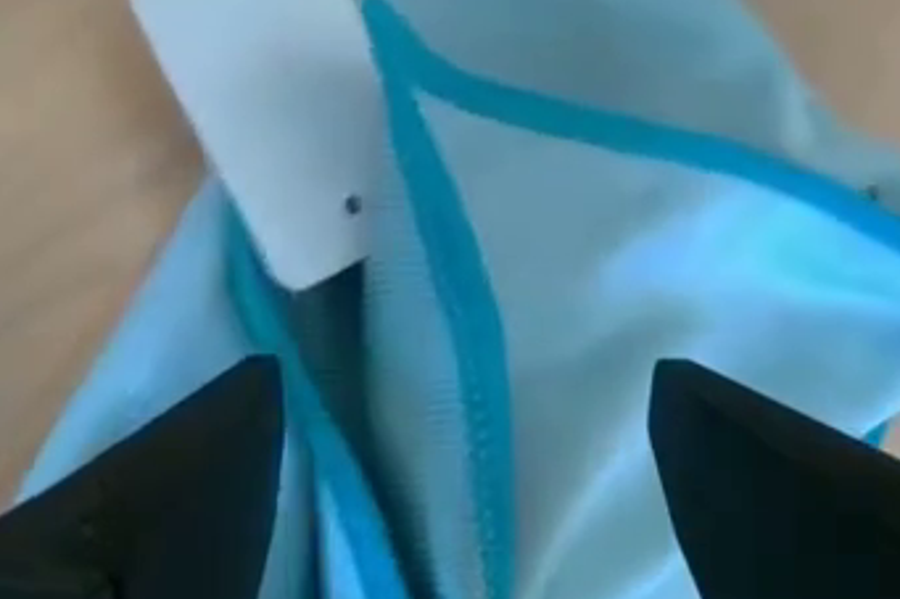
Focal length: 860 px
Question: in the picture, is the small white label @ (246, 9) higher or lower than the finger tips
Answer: higher

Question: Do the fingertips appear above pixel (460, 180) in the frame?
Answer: no

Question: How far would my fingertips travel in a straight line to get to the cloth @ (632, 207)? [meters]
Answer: ~0.065 m

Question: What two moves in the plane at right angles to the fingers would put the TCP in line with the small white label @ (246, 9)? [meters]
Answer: left: 0.029 m, then up: 0.047 m

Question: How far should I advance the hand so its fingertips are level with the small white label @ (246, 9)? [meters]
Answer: ~0.037 m

